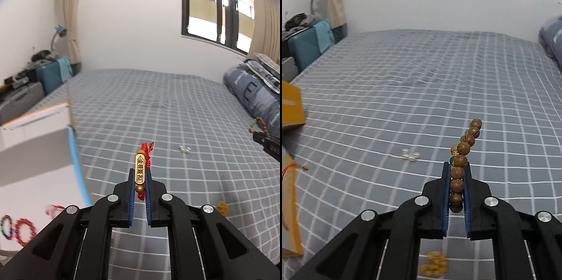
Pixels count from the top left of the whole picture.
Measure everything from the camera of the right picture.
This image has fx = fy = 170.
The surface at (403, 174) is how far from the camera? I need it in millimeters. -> 326 mm
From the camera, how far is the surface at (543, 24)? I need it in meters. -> 0.68 m
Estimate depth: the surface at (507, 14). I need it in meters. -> 0.73 m
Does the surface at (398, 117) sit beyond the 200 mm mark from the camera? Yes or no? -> Yes
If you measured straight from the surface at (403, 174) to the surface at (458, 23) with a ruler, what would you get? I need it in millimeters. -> 992 mm
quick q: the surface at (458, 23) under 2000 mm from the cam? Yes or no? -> Yes
